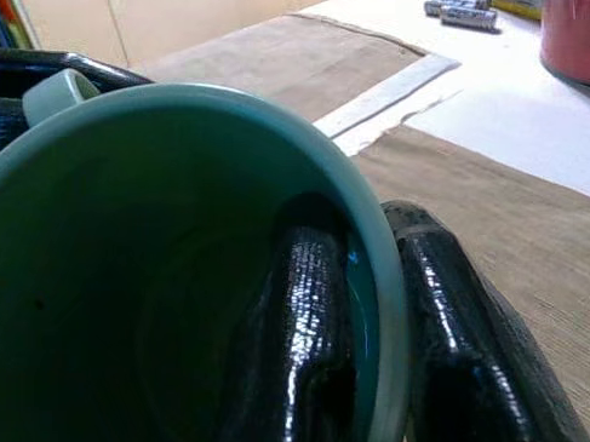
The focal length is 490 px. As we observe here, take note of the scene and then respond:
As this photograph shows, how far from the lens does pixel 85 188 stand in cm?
8.3

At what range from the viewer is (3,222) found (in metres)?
0.075

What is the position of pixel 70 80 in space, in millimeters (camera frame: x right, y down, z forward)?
(-49, -31, 108)

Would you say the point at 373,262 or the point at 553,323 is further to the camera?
the point at 553,323

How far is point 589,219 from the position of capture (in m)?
0.201

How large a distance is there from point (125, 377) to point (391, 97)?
24.1cm

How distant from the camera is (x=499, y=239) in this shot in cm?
19.7

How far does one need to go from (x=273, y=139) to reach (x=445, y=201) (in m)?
0.162

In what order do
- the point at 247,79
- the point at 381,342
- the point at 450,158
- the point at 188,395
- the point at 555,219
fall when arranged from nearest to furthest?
the point at 381,342 < the point at 188,395 < the point at 555,219 < the point at 450,158 < the point at 247,79

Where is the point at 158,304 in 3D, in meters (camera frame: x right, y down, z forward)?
(-0.032, 0.019, 0.118)

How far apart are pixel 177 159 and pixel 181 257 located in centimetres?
3.8

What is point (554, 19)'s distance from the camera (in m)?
0.290

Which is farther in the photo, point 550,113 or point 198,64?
point 198,64

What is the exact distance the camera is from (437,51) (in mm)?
347

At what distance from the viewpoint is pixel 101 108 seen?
0.071 meters

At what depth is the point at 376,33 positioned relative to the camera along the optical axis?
378 millimetres

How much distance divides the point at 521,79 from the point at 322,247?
0.298 m
